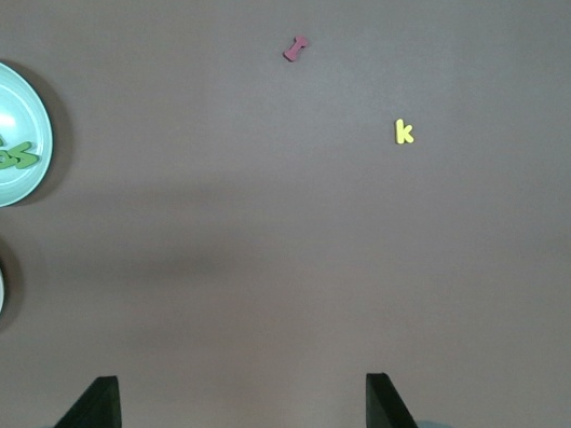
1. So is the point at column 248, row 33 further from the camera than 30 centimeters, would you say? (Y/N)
Y
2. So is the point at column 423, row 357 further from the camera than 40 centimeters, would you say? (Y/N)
Y
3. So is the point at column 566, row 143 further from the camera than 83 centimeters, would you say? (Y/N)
N
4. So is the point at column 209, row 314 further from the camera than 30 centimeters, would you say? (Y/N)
Y
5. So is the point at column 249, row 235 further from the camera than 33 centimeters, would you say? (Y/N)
Y
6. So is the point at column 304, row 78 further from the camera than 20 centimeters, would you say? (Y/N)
Y
